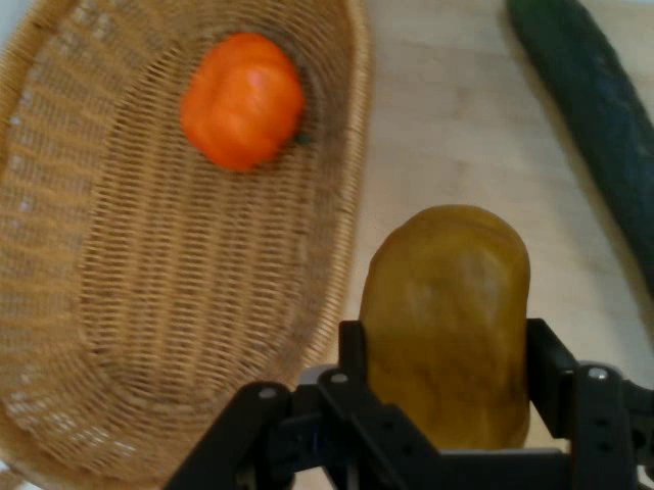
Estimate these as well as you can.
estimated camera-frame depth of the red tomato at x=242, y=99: 354 millimetres
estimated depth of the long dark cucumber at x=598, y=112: 335 millimetres
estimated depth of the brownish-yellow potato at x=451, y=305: 165 millimetres
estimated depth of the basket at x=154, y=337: 411 millimetres
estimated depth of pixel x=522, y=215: 358 millimetres
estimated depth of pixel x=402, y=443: 104 millimetres
